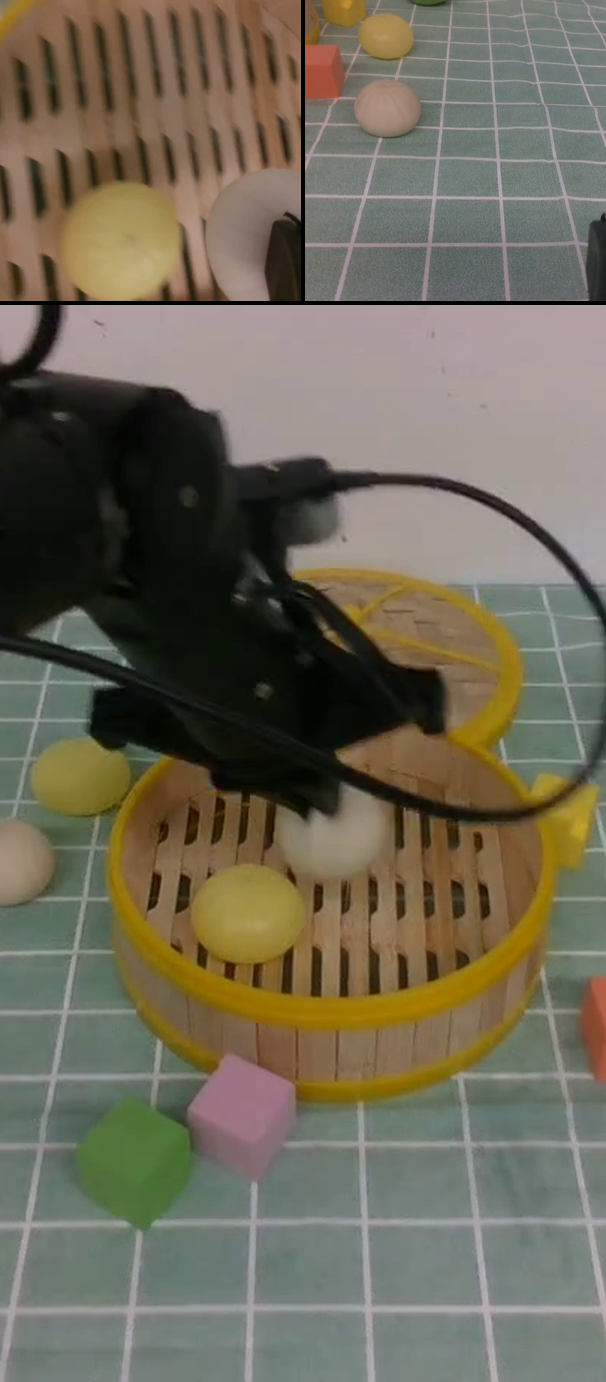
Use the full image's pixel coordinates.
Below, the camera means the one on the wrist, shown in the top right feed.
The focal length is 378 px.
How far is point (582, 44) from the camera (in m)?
0.463
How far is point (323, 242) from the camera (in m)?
0.240
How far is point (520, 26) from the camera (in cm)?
49.0
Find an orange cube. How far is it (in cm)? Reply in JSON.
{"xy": [316, 71], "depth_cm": 33.2}
